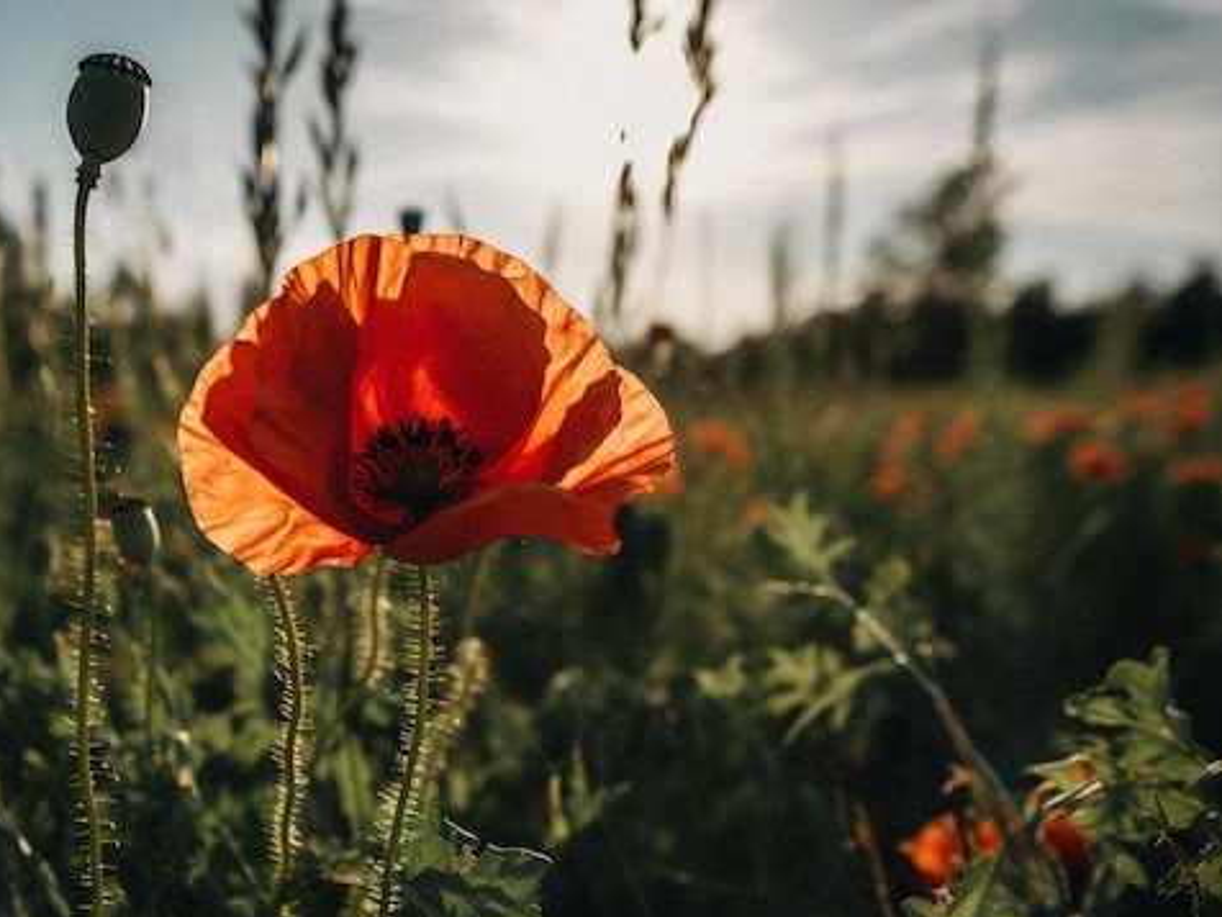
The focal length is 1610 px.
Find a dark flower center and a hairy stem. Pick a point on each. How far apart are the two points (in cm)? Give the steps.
Dark flower center: at (414, 471), depth ≈ 27.2 cm
Hairy stem: at (396, 823), depth ≈ 23.1 cm
Gap in the image plane ≈ 5.2 cm
Depth gap = 27.2 − 23.1 = 4.1 cm
Straight-line distance = √(gap in the image plane² + depth gap²) = √(5.2² + 4.1²) = 6.6 cm
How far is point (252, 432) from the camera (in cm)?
23.8
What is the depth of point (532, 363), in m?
0.26
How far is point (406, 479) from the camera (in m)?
0.27
